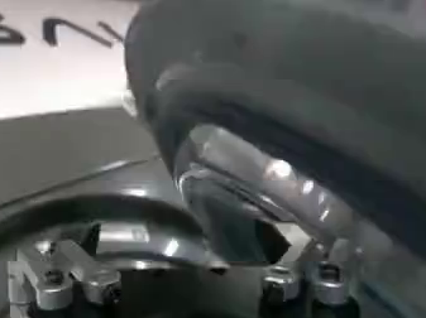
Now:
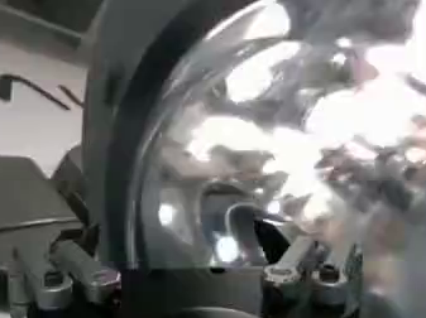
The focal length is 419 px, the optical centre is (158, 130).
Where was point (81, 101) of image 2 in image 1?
[121, 35]
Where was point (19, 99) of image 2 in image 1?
[64, 42]
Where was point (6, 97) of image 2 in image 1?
[53, 42]
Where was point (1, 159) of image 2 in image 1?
[101, 110]
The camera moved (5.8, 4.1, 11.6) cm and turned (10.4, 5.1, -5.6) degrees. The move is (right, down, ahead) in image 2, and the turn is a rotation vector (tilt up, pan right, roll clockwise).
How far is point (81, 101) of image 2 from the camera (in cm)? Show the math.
In image 1: (121, 35)
Lens distortion: small
With the camera's turn undone = (121, 35) rotated by (-10.4, -5.1, 5.6) degrees = (90, 107)
Parallax in x = 90 - 81 = 9 px, too small to triangulate
Depth by eye ≈ 322.1 cm
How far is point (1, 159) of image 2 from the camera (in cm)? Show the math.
In image 1: (101, 110)
Lens distortion: small
With the camera's turn undone = (101, 110) rotated by (-10.4, -5.1, 5.6) degrees = (60, 179)
Parallax in x = 60 - 1 = 59 px
Pixels from centre = 60 - 158 = -98 px
Depth = (focal length * move right - pixels from centre * move ahead) / parallax = (419 * 5.8 - (-98) * 11.6) / 59 = (2430.2 - (-1136.8)) / 59 = 3567 / 59 = 60.5 cm
